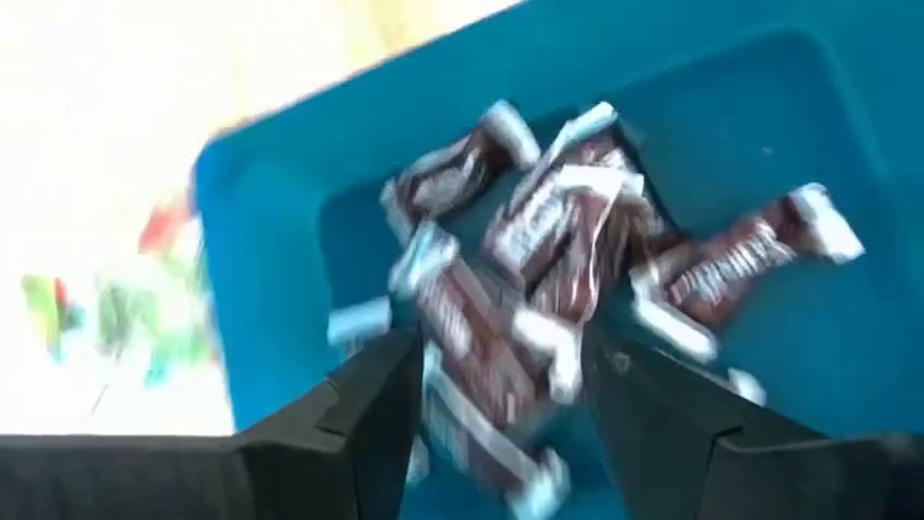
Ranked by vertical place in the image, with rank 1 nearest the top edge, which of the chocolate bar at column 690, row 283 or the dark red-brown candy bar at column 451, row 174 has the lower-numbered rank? the dark red-brown candy bar
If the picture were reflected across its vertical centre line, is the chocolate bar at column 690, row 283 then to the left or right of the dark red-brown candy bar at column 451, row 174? left
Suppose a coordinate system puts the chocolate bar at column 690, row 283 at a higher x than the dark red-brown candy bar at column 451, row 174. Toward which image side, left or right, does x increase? right
